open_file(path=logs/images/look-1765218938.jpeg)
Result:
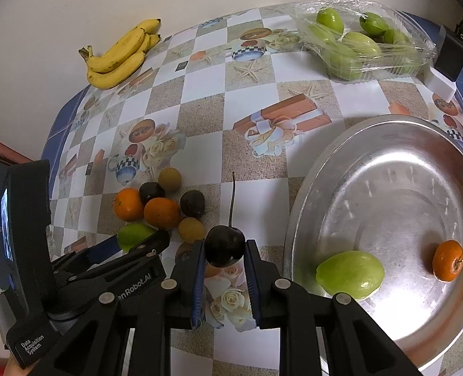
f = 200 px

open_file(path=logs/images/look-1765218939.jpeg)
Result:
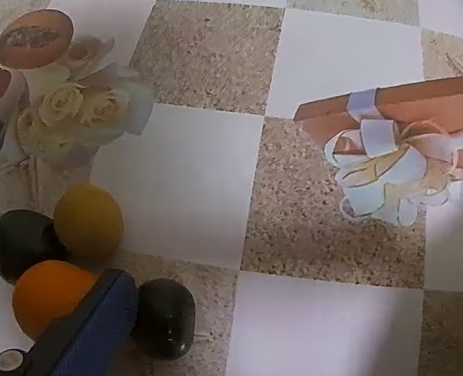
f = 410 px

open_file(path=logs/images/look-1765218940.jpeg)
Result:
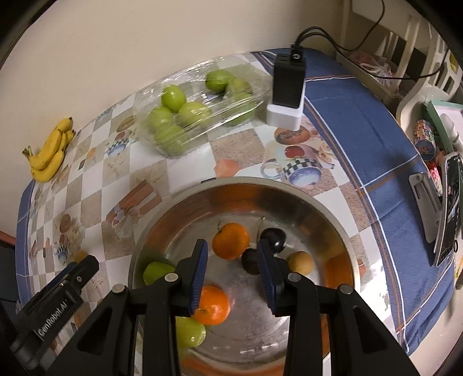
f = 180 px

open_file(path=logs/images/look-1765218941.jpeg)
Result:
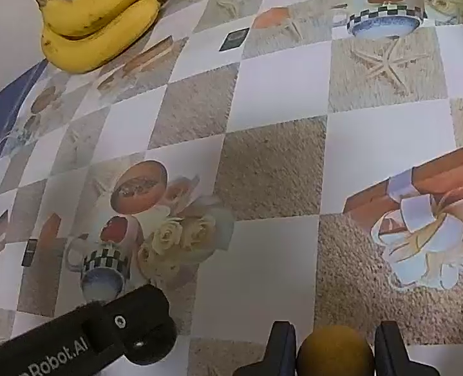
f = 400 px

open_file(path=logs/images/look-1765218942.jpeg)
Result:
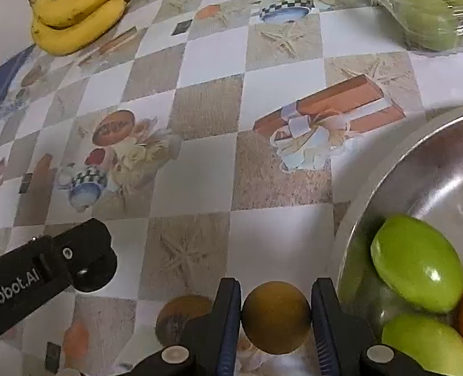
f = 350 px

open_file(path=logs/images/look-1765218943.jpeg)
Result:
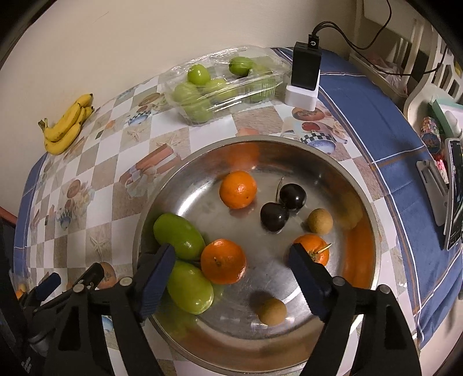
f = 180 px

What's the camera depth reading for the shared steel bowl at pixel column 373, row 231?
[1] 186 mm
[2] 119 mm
[2]
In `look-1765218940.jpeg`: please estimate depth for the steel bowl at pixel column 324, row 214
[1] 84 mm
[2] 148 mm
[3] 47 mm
[2]
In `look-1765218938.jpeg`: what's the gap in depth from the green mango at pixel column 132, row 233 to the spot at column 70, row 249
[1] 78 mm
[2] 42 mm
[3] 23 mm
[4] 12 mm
[1]
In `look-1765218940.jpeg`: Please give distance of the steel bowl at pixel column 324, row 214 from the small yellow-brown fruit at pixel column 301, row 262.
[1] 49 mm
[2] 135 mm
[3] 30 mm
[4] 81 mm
[1]
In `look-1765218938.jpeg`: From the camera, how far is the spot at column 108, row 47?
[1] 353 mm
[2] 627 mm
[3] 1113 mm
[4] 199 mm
[1]
